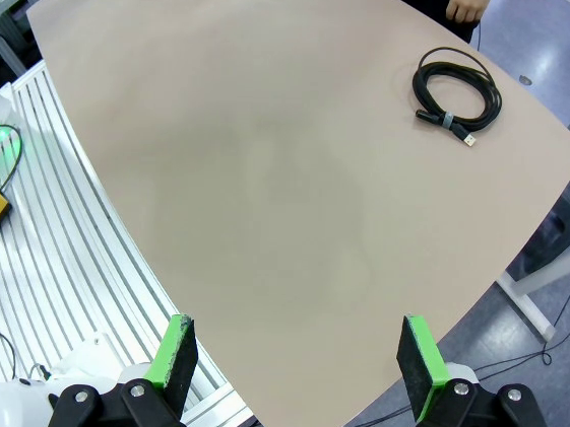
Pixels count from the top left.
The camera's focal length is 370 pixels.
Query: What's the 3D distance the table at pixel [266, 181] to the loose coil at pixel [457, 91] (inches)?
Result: Roughly 12 inches.
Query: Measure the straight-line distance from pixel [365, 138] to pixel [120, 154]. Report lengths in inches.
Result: About 13 inches apart.
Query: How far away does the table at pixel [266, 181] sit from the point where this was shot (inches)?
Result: Its depth is about 18 inches.
